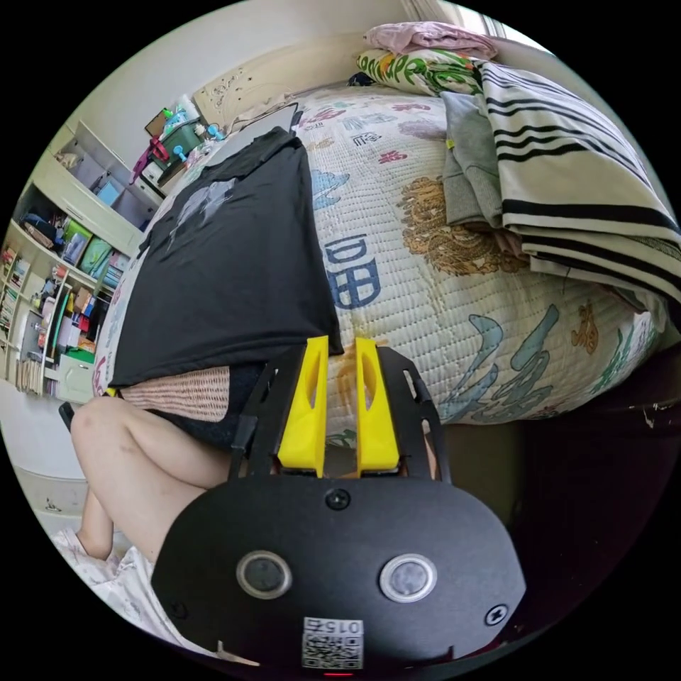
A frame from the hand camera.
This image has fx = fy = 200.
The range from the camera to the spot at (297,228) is 26.4 cm.
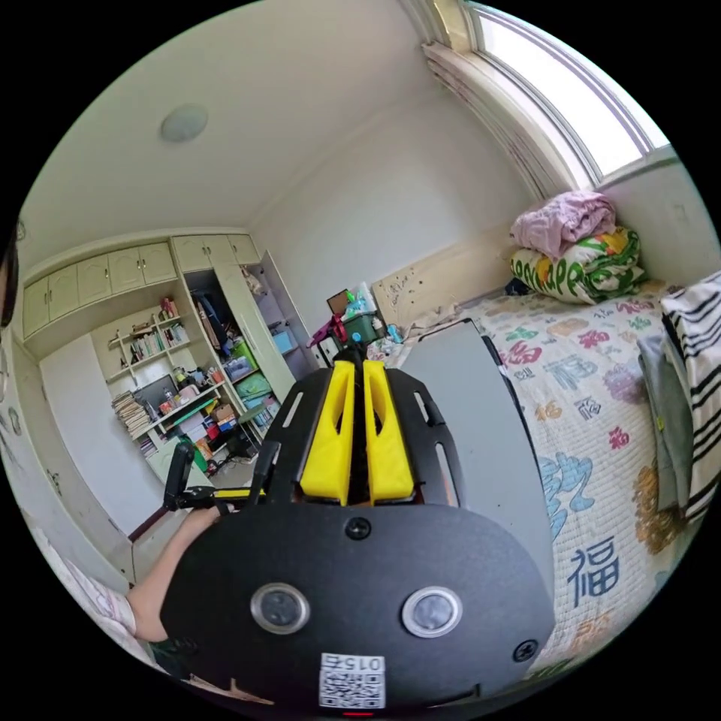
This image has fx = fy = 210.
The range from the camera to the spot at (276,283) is 342.2 cm.
